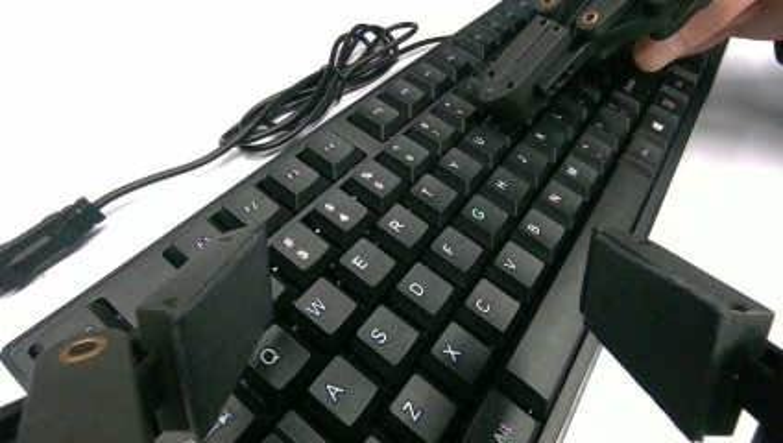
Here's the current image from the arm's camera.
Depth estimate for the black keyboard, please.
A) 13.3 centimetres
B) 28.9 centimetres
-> A
